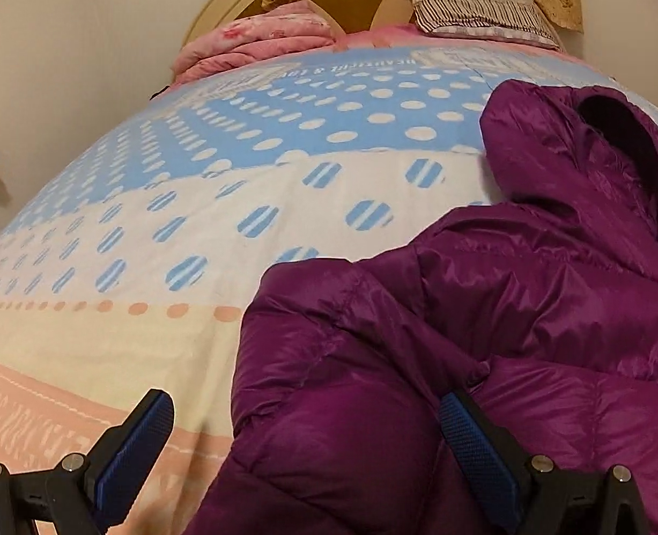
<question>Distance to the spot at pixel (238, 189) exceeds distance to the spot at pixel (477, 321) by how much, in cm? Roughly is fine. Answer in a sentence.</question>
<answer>Subtracting the depth of the spot at pixel (477, 321) from that of the spot at pixel (238, 189) gives 14 centimeters.</answer>
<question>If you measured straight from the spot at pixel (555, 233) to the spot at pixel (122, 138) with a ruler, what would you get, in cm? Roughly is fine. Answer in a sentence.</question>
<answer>The estimated distance from the spot at pixel (122, 138) to the spot at pixel (555, 233) is 75 centimeters.</answer>
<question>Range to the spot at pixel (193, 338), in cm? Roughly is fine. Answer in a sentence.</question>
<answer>Along the camera's viewing axis, the spot at pixel (193, 338) is 15 centimeters out.</answer>
